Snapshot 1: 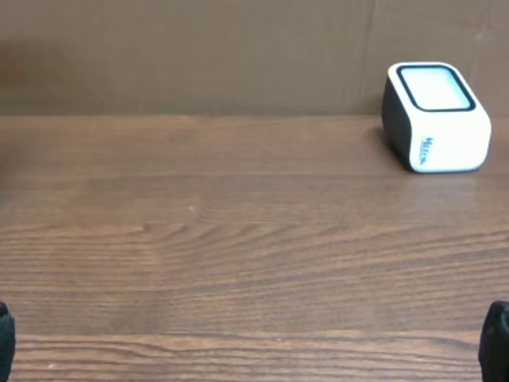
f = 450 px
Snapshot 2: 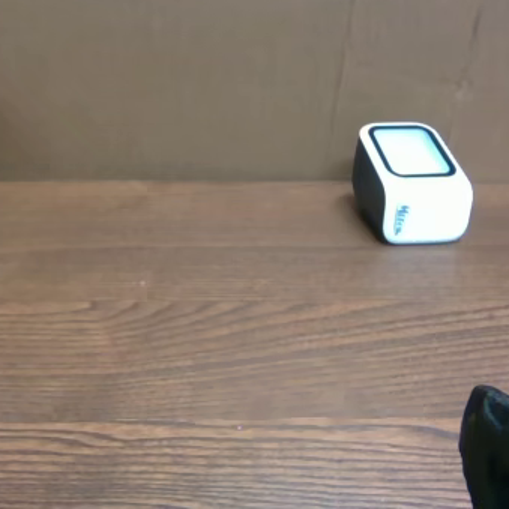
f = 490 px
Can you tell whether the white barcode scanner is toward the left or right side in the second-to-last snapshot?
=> right
